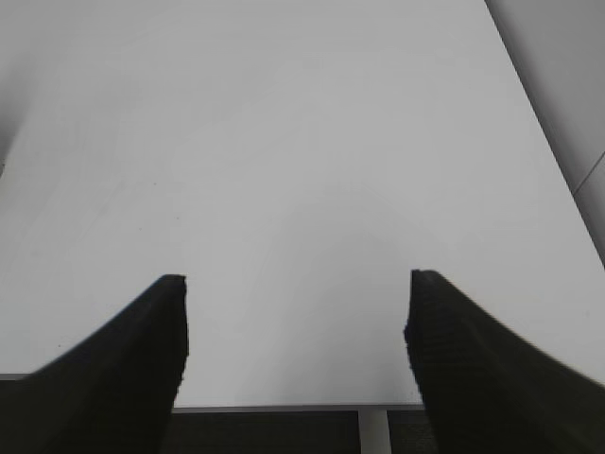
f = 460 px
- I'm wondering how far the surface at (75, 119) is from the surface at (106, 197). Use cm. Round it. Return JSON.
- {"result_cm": 12}
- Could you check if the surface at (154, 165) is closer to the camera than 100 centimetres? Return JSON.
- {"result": true}
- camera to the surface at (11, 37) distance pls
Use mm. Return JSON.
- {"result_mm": 575}
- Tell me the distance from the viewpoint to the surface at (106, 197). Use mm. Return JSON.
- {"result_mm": 434}
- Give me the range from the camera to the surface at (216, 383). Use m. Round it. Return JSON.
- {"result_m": 0.34}
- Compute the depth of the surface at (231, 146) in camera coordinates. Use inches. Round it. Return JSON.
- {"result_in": 19}
